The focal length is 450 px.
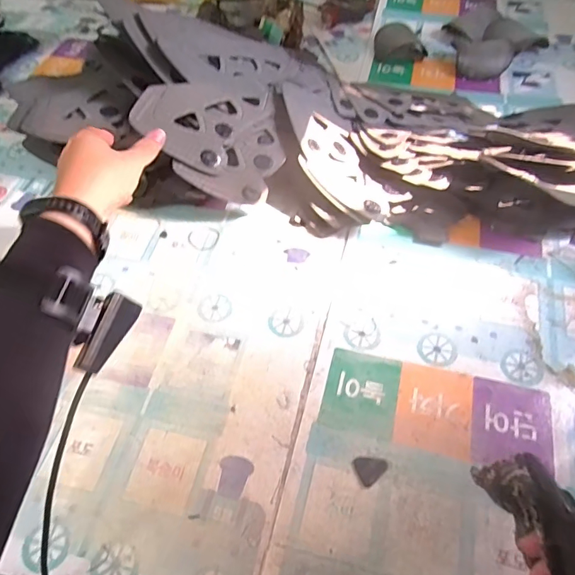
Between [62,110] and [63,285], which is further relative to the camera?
[62,110]

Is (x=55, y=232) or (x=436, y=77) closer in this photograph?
(x=55, y=232)

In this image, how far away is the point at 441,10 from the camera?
95.0 centimetres

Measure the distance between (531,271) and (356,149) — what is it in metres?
0.269

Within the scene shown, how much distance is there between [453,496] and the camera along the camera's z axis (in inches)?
15.65

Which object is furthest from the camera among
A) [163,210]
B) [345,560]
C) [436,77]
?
[436,77]

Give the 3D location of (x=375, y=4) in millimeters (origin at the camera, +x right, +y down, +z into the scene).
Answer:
(185, -594, 947)

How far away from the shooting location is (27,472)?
30.4 centimetres

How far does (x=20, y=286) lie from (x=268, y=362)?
0.803ft

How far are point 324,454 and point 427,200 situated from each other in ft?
1.139

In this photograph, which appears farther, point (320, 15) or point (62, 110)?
point (320, 15)

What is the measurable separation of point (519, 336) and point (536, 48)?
0.632m

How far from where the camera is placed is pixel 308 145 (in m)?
0.569

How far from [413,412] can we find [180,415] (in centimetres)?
23.0

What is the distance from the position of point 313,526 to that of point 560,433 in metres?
0.247

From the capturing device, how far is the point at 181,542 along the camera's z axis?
385 mm

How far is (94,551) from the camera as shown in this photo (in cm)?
38.6

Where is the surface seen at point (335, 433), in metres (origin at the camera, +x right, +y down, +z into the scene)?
(0.046, 0.140, 0.432)

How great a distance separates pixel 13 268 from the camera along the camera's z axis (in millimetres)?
319

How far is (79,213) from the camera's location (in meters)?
0.354

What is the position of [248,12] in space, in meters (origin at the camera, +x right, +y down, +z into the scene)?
(-0.074, -0.515, 0.846)

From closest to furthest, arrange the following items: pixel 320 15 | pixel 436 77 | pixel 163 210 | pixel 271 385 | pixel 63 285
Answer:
pixel 63 285 → pixel 271 385 → pixel 163 210 → pixel 436 77 → pixel 320 15

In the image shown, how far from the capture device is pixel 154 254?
0.575m
